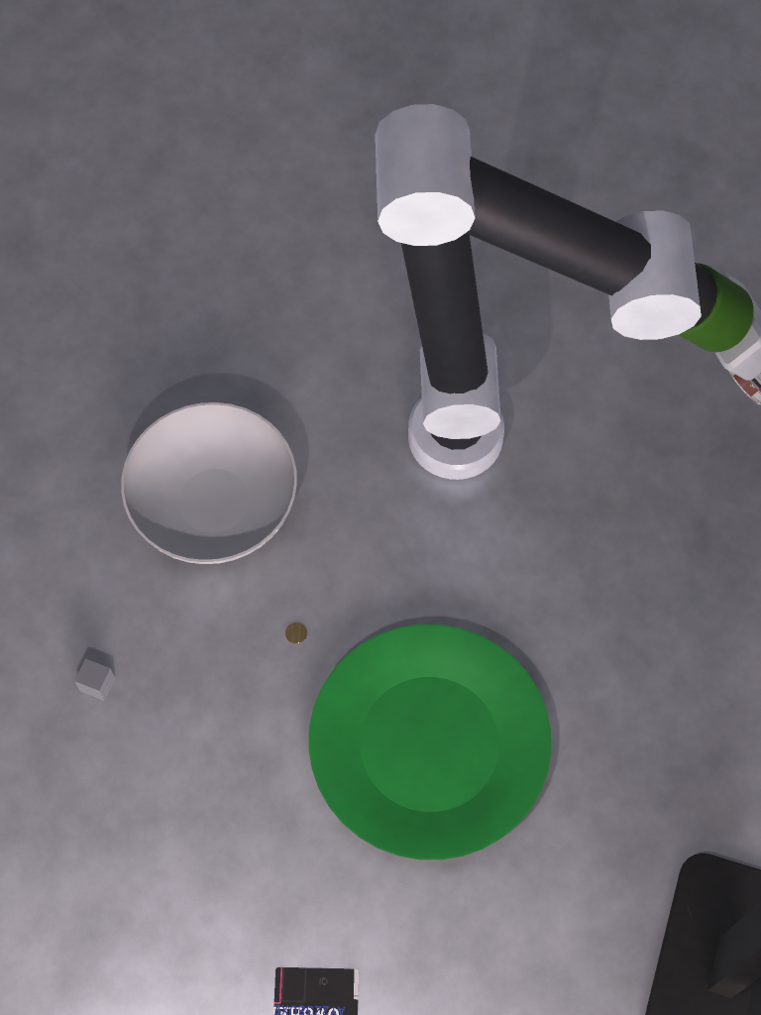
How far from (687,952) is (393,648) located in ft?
1.461

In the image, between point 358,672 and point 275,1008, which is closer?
point 275,1008

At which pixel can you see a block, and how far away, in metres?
[94,679], 1.821 metres

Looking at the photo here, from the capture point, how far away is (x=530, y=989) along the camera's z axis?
1722mm

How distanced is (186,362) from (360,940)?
0.716 meters

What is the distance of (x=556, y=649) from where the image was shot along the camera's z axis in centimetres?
187.0

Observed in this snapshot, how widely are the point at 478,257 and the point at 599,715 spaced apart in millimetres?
600

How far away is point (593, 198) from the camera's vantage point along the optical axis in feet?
6.925

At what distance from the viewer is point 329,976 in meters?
1.727

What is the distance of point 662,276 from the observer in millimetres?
1557

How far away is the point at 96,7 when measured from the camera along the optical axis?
2236 millimetres

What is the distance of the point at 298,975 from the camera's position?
1.727 meters

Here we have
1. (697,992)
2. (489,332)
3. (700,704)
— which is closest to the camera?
(697,992)

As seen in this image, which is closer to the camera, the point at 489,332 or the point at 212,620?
the point at 212,620

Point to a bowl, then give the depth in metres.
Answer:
(209, 483), 1.949 metres

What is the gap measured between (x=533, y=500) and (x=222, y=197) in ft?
1.848

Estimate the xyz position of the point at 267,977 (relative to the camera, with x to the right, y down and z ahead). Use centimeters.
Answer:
(-11.7, 48.5, 172.8)

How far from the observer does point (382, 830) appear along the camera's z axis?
177.3 centimetres

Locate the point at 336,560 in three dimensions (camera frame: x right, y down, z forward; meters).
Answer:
(-0.050, 0.061, 1.914)
